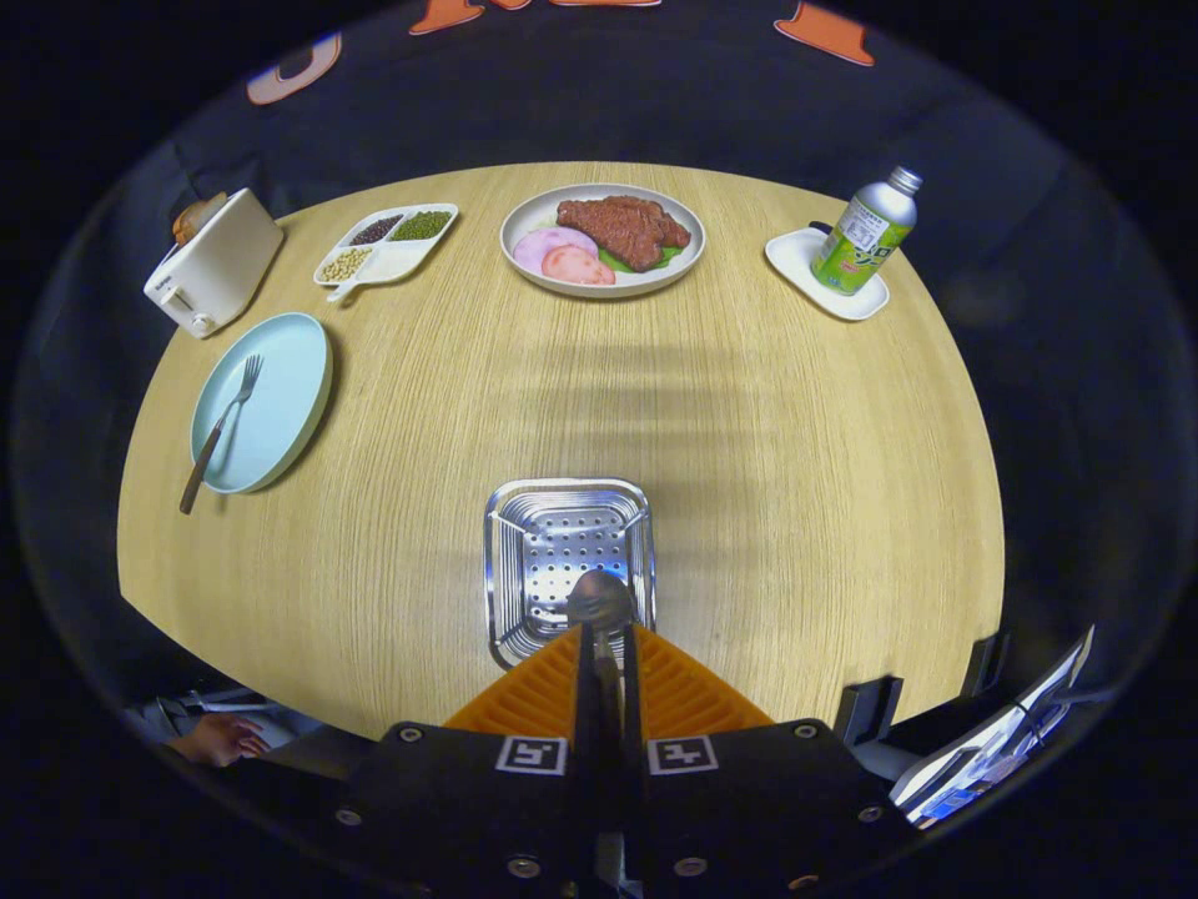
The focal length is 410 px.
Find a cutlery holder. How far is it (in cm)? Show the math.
Pixel: (568, 550)
Endpoints: (485, 576), (654, 568)
Apparent size = √((654 − 485)² + (576 − 568)²) = 169 px
Actual size ≈ 11.2 cm
Depth = focal length × actual size ÷ apparent size = 410 × 11.2 ÷ 169 = 27.2 cm
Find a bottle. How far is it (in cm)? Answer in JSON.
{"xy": [864, 231], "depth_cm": 25.9}
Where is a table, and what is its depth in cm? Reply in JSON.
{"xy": [799, 500], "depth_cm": 28.6}
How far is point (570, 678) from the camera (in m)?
0.103
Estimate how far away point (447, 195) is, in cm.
40.9
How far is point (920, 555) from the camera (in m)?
0.272
